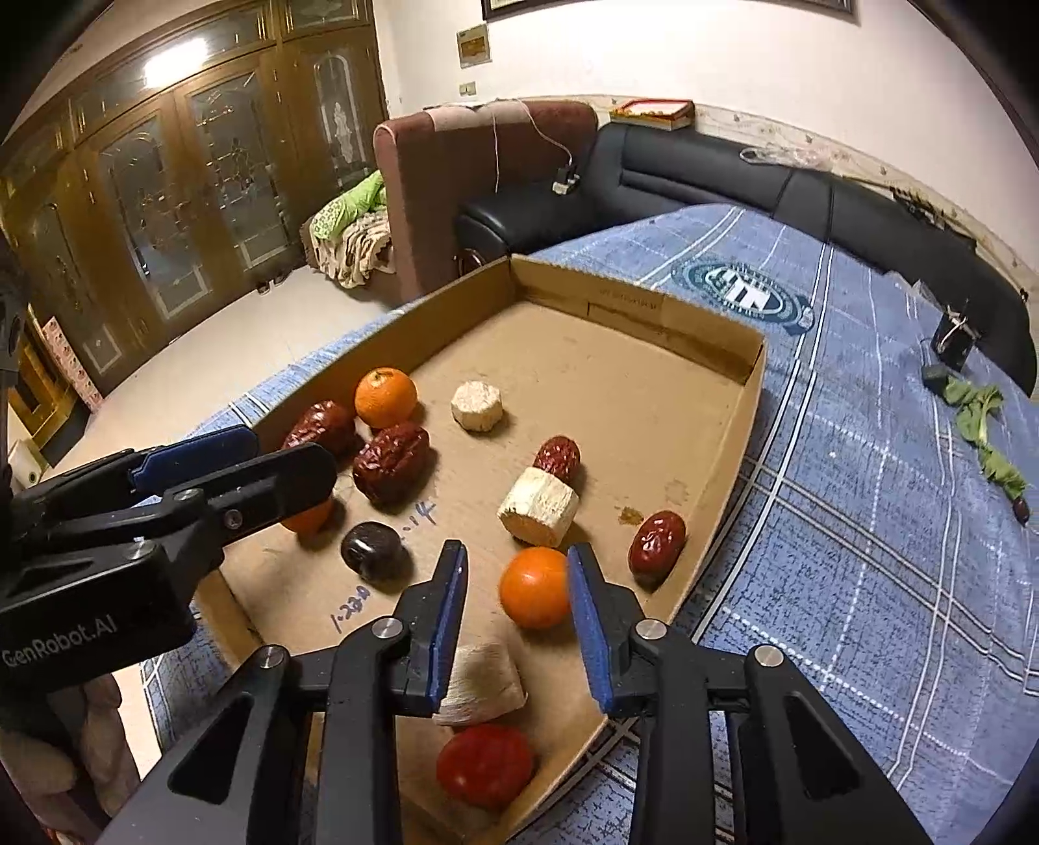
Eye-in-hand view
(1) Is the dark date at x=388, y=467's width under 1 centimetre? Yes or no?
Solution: No
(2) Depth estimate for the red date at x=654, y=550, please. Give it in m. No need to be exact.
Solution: 0.14 metres
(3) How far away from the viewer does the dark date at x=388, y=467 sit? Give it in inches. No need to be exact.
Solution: 7 inches
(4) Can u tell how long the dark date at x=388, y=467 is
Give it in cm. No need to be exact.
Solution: 4 centimetres
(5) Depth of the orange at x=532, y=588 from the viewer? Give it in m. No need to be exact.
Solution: 0.13 metres
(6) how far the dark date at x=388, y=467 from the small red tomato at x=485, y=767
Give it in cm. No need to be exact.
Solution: 13 centimetres
